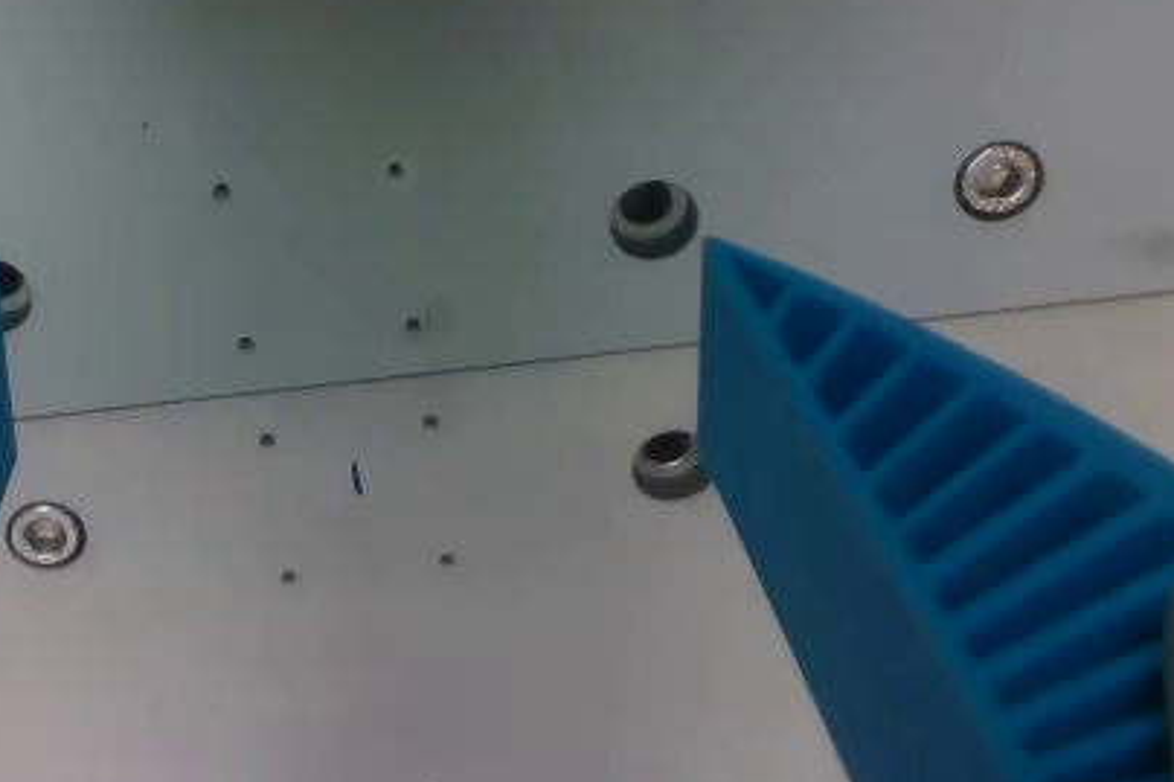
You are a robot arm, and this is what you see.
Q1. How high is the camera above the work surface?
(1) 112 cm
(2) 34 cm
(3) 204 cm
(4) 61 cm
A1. (2)

